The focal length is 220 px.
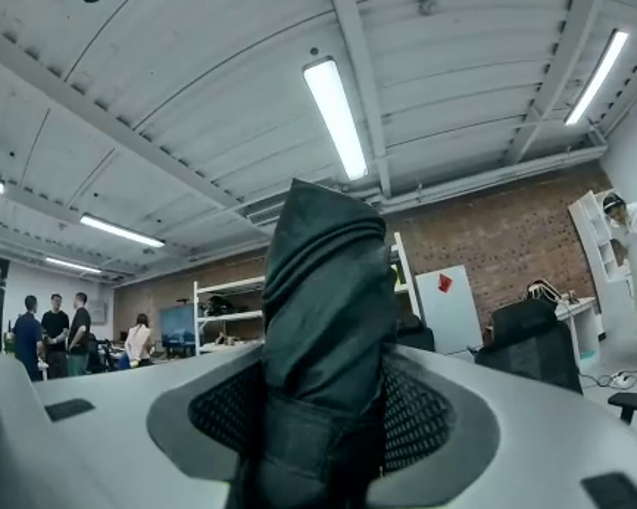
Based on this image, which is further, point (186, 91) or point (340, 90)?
point (186, 91)

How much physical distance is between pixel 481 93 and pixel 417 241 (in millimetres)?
1962

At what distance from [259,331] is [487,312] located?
3.200 meters

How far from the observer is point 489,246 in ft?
8.229

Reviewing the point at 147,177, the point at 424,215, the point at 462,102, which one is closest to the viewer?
the point at 462,102

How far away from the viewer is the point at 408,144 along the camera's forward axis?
87.34 inches

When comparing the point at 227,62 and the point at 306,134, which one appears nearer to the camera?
the point at 227,62

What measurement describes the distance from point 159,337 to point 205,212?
11.055 feet

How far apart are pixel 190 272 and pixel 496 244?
17.407 ft

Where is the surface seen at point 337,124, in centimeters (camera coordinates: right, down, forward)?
(13.5, -94.0, 144.0)

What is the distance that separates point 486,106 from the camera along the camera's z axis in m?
1.679

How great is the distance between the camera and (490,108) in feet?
5.552

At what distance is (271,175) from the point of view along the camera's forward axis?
2.545m

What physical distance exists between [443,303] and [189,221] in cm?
361.7

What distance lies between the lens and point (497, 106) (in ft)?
5.438

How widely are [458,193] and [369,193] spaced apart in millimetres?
1221

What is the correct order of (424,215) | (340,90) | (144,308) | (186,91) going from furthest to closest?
(144,308)
(424,215)
(186,91)
(340,90)

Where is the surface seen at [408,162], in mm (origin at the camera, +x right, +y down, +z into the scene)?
(1136, -1152, 2531)

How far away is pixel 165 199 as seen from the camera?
257.4cm

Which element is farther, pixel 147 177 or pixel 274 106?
pixel 147 177

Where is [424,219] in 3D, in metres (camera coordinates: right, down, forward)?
(1.495, -0.473, 2.911)

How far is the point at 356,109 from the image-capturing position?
1.743m

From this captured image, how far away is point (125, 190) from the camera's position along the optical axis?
2.236 metres
